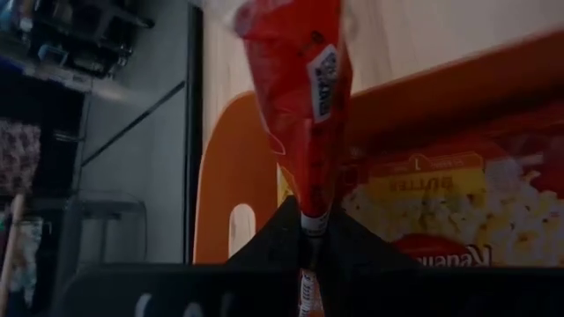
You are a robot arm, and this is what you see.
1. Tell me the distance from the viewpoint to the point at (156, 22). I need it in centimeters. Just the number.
324.6
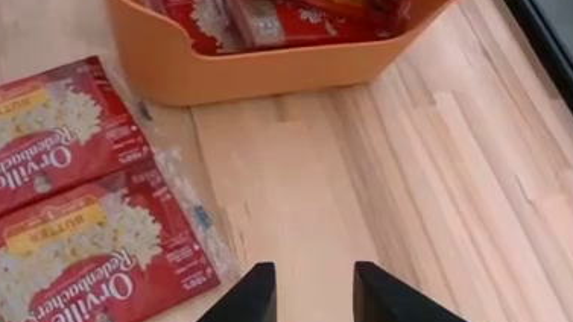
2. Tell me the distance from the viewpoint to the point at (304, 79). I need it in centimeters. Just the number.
41.2
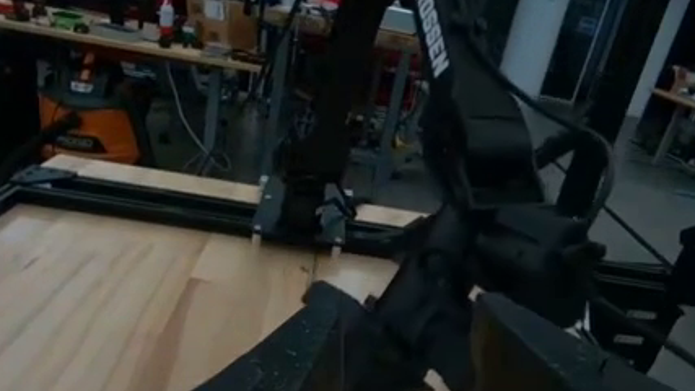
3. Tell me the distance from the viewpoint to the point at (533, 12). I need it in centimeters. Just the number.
495.1
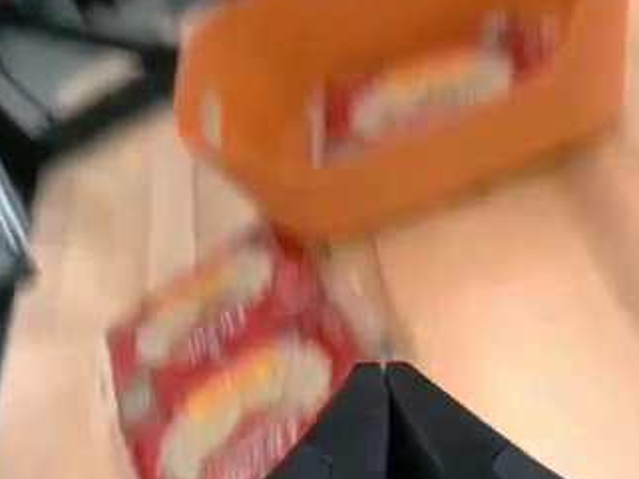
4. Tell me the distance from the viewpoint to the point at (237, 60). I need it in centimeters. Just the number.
48.6
